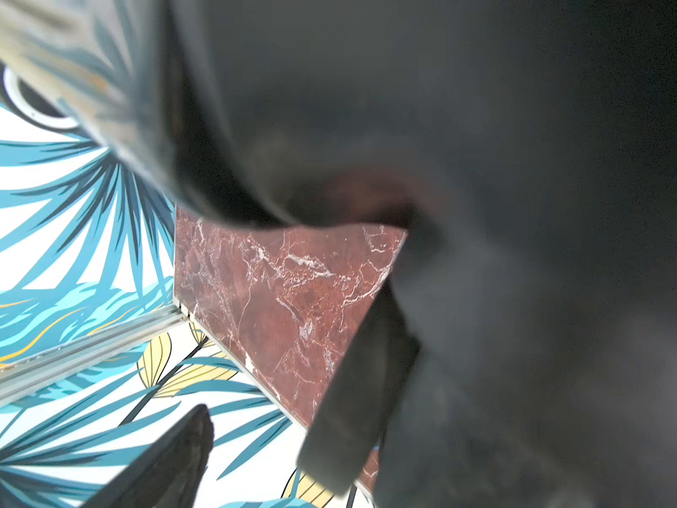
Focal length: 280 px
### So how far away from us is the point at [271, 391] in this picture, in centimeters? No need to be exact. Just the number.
44

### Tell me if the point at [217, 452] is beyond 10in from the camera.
yes

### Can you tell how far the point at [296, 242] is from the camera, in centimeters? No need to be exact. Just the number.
34

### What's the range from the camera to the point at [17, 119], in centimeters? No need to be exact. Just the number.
33

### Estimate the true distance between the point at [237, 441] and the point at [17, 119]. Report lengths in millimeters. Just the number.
475

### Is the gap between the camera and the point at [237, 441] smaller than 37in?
yes

